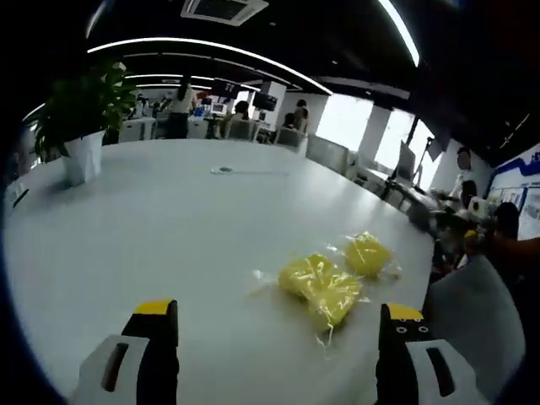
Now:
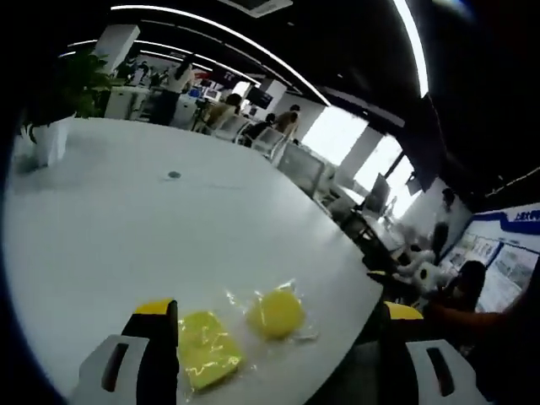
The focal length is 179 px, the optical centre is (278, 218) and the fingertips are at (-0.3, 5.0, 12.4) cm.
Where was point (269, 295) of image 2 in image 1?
[359, 238]
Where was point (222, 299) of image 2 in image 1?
[321, 248]
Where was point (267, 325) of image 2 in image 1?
[365, 263]
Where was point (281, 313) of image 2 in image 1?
[373, 252]
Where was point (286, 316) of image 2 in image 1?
[378, 255]
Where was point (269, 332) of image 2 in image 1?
[368, 270]
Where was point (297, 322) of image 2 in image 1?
[386, 260]
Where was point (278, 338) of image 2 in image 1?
[373, 277]
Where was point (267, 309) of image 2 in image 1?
[362, 249]
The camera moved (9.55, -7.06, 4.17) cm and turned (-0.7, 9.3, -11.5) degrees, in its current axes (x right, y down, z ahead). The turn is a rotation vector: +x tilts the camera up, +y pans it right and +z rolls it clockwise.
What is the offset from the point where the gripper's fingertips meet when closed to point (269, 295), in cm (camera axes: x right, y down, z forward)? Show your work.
In image 1: (359, 238)
Lens distortion: too large to triangulate
Depth by eye ≈ 26.0 cm
Right of the camera ≈ -1.5 cm
Down from the camera ≈ 11.9 cm
Offset = (right, down, depth) - fingertips = (-1.5, 11.9, 26.0) - (-0.3, 5.0, 12.4) = (-1.2, 6.9, 13.6) cm
Between the fingers? no
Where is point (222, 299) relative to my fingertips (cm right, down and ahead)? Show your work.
In image 1: (321, 248)
Lens distortion: too large to triangulate
Depth by eye ≈ 25.1 cm
Right of the camera ≈ -8.9 cm
Down from the camera ≈ 12.8 cm
Offset = (right, down, depth) - fingertips = (-8.9, 12.8, 25.1) - (-0.3, 5.0, 12.4) = (-8.6, 7.8, 12.7) cm
Between the fingers? no
